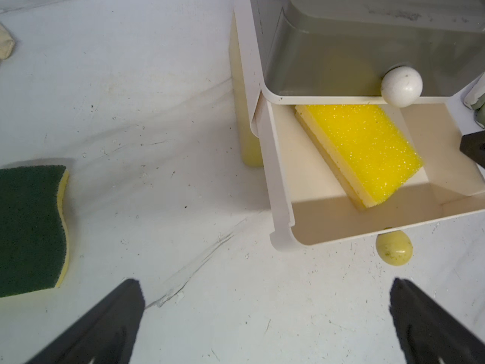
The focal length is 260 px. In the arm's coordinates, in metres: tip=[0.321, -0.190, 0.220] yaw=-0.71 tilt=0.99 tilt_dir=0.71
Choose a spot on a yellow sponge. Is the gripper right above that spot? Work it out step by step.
Yellow sponge: at (360, 149)
Spot straight below the gripper: (225, 298)
Error right in the picture ≈ 0.102 m
Error up in the picture ≈ 0.110 m
Picture right, in the arm's axes = (cos(yaw), sin(yaw)) = (cos(-0.71), sin(-0.71)) = (0.758, -0.652)
Picture up, in the arm's axes = (-sin(yaw), cos(yaw)) = (0.652, 0.758)
Move = error right × picture right + error up × picture up = 0.102 × (0.758, -0.652) + 0.110 × (0.652, 0.758) = (0.149, 0.017) m
New position = tip + move = (0.321, -0.190) + (0.149, 0.017) = (0.470, -0.173) m
Length of the move = √(0.149² + 0.017²) = 0.150 m
Lined up (within 0.02 m)? 0.150 ≥ 0.02, so no
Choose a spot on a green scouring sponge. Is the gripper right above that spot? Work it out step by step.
Green scouring sponge: at (18, 232)
Spot straight below the gripper: (225, 298)
Error right in the picture ≈ -0.194 m
Error up in the picture ≈ 0.048 m
Picture right, in the arm's axes = (cos(yaw), sin(yaw)) = (cos(-0.71), sin(-0.71)) = (0.758, -0.652)
Picture up, in the arm's axes = (-sin(yaw), cos(yaw)) = (0.652, 0.758)
Move = error right × picture right + error up × picture up = -0.194 × (0.758, -0.652) + 0.048 × (0.652, 0.758) = (-0.116, 0.163) m
New position = tip + move = (0.321, -0.190) + (-0.116, 0.163) = (0.205, -0.027) m
Length of the move = √((-0.116)² + 0.163²) = 0.200 m
Lined up (within 0.02 m)? 0.200 ≥ 0.02, so no
